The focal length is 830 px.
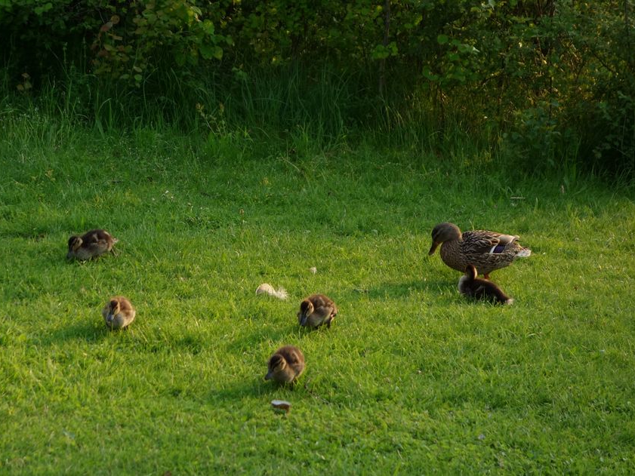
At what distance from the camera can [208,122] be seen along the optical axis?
11.9 metres

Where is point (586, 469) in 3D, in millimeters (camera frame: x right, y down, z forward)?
(1689, 1457, 5225)

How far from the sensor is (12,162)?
10490mm

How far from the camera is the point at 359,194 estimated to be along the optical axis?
1070 centimetres

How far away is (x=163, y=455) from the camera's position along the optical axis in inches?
204

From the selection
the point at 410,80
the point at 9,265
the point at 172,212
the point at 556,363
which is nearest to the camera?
the point at 556,363

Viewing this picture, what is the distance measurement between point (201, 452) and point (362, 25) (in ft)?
29.6

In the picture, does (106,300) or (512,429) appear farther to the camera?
(106,300)

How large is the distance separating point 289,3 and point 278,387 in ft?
26.7

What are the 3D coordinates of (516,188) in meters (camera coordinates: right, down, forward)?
(2.66, -0.66, 11.07)

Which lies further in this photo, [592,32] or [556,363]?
[592,32]

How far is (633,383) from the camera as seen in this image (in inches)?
244

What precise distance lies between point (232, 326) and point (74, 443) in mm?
2022

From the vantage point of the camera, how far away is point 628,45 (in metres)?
11.2

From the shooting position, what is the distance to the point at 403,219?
10045mm

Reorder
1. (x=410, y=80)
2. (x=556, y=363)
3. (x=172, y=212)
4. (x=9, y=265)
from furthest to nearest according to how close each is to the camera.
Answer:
1. (x=410, y=80)
2. (x=172, y=212)
3. (x=9, y=265)
4. (x=556, y=363)

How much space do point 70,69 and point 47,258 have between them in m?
4.74

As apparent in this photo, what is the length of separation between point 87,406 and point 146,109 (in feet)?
23.4

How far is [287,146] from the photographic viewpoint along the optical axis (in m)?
11.8

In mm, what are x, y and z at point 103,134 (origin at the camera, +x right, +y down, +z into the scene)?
(-2984, -1440, 11486)

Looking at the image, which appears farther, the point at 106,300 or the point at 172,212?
the point at 172,212

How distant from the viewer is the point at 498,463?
5.27m

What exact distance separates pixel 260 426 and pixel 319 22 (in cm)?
883
